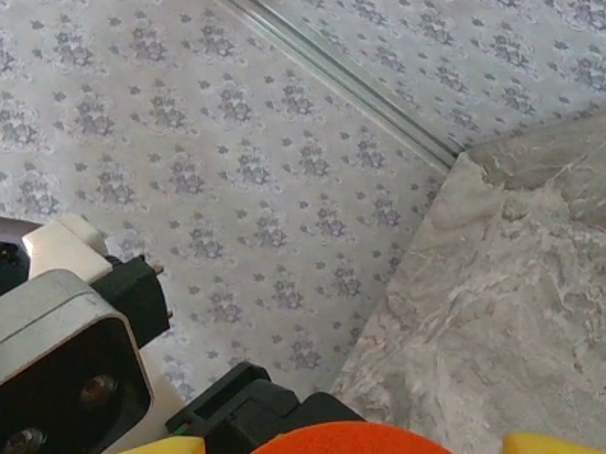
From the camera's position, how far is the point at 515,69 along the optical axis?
2.059ft

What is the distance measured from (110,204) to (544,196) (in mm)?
506

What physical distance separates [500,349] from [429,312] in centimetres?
14.9

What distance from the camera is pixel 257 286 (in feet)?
2.613

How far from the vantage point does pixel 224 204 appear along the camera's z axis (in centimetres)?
78.8

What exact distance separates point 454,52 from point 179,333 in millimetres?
478

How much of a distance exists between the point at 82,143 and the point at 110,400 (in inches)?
25.78

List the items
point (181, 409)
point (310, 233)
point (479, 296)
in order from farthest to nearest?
point (310, 233) > point (479, 296) > point (181, 409)

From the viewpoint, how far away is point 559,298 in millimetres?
478

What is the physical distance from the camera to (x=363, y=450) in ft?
0.277

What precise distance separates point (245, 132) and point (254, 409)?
0.652 meters

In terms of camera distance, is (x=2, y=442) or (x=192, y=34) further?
(x=192, y=34)

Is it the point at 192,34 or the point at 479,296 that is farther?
the point at 192,34

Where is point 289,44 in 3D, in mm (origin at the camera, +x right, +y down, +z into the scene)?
(-17, -246, 808)

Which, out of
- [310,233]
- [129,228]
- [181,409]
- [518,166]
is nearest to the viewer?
[181,409]

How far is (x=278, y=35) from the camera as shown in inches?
31.59

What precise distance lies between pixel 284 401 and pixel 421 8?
0.552m

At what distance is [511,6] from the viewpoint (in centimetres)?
55.0

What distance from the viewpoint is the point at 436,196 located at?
0.876m

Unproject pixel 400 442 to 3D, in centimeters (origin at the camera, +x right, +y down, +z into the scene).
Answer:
(1.4, 3.2, 8.5)

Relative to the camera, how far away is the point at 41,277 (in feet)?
0.458

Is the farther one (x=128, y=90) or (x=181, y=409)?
(x=128, y=90)

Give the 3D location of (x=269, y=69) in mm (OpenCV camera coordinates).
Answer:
(-44, -213, 810)
